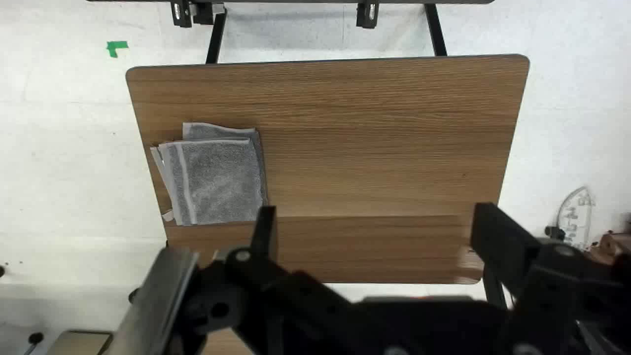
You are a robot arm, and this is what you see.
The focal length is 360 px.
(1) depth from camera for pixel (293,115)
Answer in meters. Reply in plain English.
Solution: It's 0.58 m away.
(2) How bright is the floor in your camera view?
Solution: The floor looks very bright, nearly washed out to white in places.
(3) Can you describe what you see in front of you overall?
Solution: I'm looking down at a brown wood-grain table standing on a pale floor, with folded grey cloth lying on its left side. Dark gripper parts fill the bottom of the view, and a small piece of green tape is stuck to the floor at the upper left.
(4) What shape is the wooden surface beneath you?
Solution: A rectangle with rounded corners
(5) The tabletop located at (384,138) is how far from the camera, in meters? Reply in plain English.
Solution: Somewhere near 0.59 m.
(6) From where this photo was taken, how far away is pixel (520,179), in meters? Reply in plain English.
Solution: Maybe 1.32 m.
